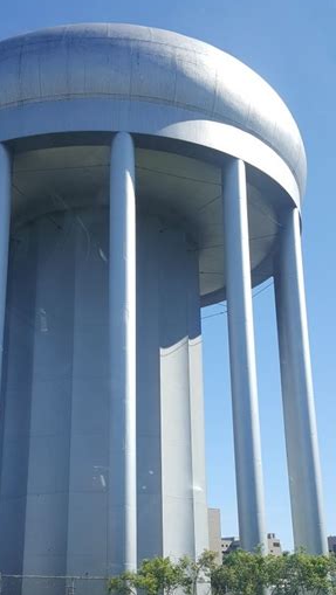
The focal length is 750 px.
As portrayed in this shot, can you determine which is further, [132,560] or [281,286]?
[281,286]

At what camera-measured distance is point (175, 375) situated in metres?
31.6

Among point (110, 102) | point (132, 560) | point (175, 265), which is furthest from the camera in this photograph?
point (175, 265)

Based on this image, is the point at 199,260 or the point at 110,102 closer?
the point at 110,102

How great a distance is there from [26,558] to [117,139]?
16.4 meters

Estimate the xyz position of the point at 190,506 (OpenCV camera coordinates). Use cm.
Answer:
(91, 849, 2994)

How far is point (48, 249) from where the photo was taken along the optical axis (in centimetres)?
3340

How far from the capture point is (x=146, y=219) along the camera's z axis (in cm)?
3390

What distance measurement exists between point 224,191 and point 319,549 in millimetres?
14191

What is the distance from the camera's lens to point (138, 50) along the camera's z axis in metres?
28.7

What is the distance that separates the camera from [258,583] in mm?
23743

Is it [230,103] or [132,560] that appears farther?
[230,103]

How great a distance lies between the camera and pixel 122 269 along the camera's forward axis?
2654 centimetres

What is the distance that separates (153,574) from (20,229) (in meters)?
18.2

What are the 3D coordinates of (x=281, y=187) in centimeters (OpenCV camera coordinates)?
(472, -458, 3200)

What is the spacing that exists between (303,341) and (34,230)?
13221 millimetres

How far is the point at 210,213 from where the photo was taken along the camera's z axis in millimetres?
34834

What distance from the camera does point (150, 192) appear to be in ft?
109

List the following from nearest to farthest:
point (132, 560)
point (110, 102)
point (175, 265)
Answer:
point (132, 560) < point (110, 102) < point (175, 265)

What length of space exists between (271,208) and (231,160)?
4647 mm

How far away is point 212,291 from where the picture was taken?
42176 millimetres

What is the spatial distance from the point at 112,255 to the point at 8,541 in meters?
12.6

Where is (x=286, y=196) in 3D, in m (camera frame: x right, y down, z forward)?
(5.00, -4.26, 32.53)
